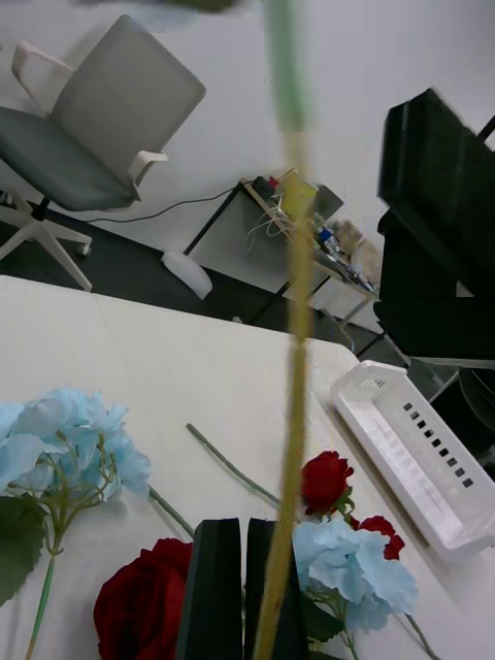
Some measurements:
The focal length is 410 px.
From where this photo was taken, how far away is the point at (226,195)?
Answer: Around 243.5 cm.
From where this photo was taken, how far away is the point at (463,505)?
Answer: Around 86.0 cm.
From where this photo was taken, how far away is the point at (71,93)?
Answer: Around 156.7 cm.
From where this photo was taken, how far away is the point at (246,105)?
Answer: Around 205.1 cm.
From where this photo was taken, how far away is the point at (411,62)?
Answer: Around 230.5 cm.
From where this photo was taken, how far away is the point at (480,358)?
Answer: Around 12.7 cm.
